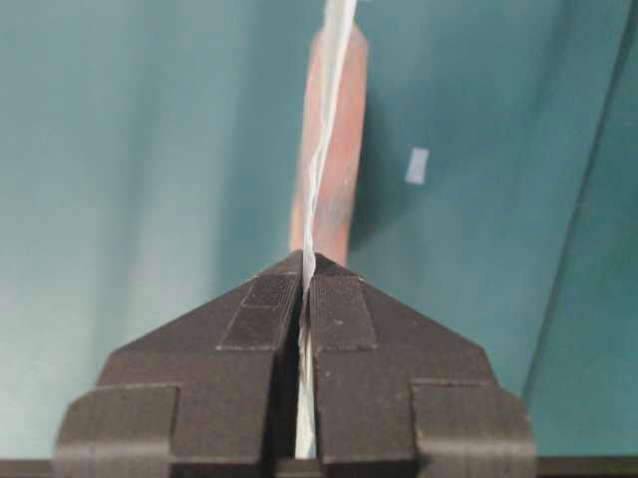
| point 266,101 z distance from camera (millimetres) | 274 |
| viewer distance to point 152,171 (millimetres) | 289 |
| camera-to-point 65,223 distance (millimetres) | 299 |
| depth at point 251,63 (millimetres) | 270 |
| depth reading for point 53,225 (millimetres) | 300 |
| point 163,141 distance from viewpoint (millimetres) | 284 |
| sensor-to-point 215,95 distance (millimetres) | 276 |
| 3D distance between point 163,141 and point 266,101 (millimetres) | 50 |
